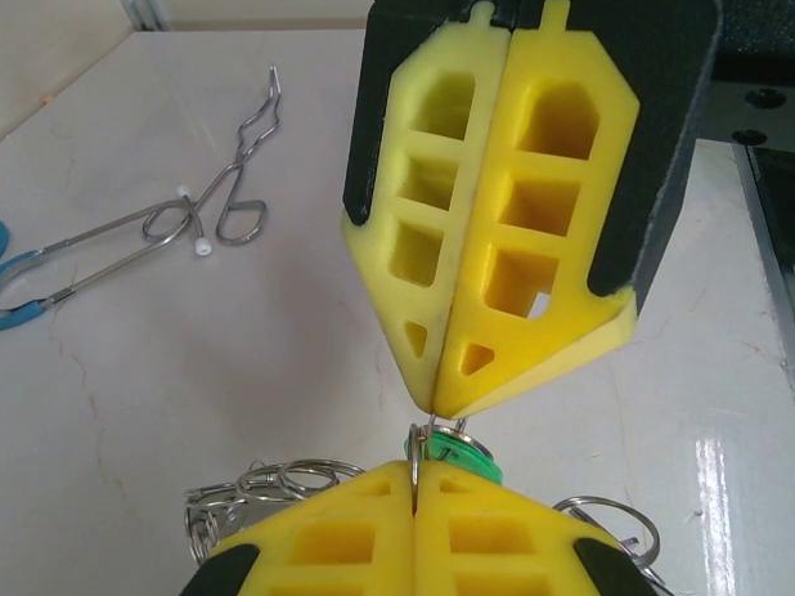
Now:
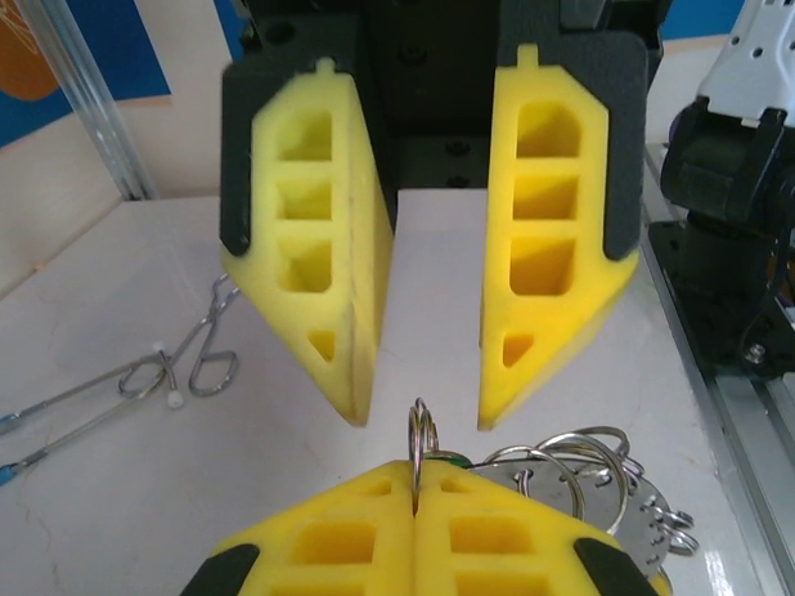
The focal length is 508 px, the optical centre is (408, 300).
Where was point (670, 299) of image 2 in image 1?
[752, 177]
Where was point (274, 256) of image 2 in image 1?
moved
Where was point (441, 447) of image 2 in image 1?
hidden
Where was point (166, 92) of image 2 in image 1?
out of view
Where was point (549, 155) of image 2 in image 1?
moved
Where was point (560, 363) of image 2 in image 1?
moved
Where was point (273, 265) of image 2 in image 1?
moved
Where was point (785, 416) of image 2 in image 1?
out of view
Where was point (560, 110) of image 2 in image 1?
moved
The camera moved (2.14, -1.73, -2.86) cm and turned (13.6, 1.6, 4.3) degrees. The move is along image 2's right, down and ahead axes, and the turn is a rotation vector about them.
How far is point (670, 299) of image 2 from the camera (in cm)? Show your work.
Match in image 1: (752, 177)
Lens distortion: small
Without the rotation = (752, 177) rotated by (-13.6, -1.6, -4.3) degrees = (716, 277)
Disparity in x = 716 - 670 = 46 px
Pixels from centre = 716 - 408 = 308 px
Depth = (focal length · move right - pixels from centre · move ahead) / disparity = (508 · 2.14 - 308 · (-2.86)) / 46 = (1087.12 - (-880.88)) / 46 = 1968 / 46 = 42.8 cm
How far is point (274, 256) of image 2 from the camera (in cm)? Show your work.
Match in image 1: it moved, so can't triangulate
Depth by eye ≈ 9.2 cm
